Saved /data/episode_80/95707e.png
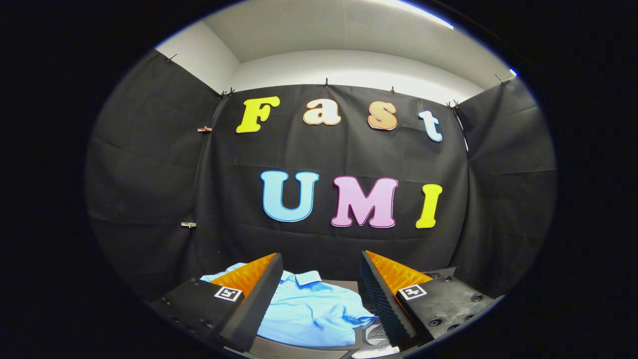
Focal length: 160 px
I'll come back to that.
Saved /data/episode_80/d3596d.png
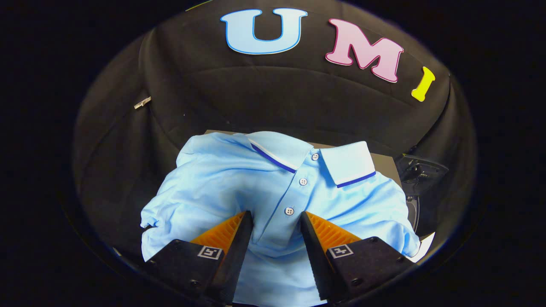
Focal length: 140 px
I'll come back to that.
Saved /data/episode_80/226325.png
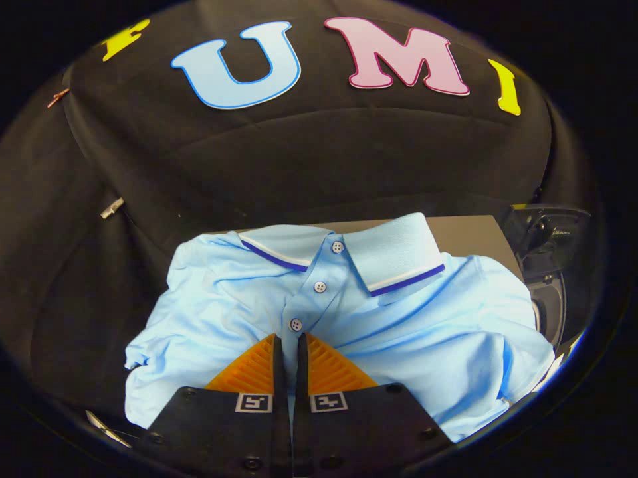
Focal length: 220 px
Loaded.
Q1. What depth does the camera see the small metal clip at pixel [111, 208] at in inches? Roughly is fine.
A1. ~19 inches

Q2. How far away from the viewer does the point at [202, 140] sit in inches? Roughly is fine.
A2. ~20 inches

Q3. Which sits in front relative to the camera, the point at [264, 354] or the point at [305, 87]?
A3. The point at [264, 354]

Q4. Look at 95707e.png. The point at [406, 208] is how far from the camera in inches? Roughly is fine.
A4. ~33 inches

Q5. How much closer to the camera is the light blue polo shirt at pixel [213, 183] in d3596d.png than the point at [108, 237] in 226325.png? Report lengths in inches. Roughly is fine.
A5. 13 inches

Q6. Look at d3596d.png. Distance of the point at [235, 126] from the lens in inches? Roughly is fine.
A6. ~29 inches

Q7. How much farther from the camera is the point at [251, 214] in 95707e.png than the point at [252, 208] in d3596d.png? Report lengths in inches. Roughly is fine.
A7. 29 inches

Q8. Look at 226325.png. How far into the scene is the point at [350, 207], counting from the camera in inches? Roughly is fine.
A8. ~30 inches

